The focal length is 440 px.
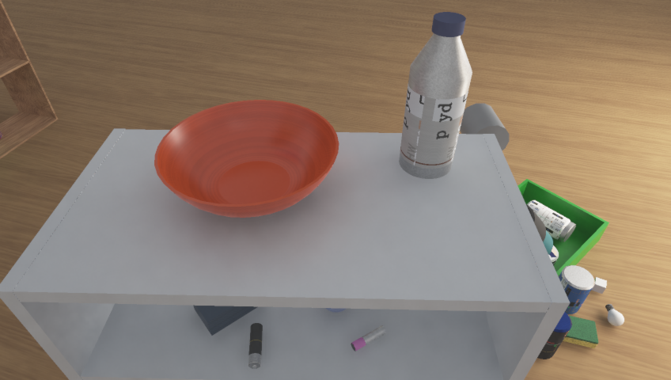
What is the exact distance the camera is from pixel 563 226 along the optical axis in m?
1.25

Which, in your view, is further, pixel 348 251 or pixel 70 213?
pixel 70 213

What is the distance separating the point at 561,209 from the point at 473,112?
0.88 meters

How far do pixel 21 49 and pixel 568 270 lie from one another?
192.8 centimetres

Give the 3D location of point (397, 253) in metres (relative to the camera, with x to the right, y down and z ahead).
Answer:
(0.059, 0.061, 0.419)

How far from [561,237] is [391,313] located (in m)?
0.92

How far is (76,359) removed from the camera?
48.0 centimetres

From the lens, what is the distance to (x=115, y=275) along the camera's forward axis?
0.40 m

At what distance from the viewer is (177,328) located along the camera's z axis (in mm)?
534

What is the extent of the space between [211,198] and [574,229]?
3.986ft

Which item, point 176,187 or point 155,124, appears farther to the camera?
point 155,124

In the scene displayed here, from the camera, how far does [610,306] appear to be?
1094mm

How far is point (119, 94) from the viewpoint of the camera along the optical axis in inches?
76.97

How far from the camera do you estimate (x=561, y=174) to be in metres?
1.53

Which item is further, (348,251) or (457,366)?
(457,366)

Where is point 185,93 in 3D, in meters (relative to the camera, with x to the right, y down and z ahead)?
(-0.672, -0.434, 1.966)

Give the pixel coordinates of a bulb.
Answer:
(614,316)

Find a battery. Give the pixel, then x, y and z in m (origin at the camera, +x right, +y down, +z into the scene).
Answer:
[255,346], at (-0.091, 0.178, 0.500)

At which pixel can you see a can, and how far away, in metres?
(576,286), 1.039 metres

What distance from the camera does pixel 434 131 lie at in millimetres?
460
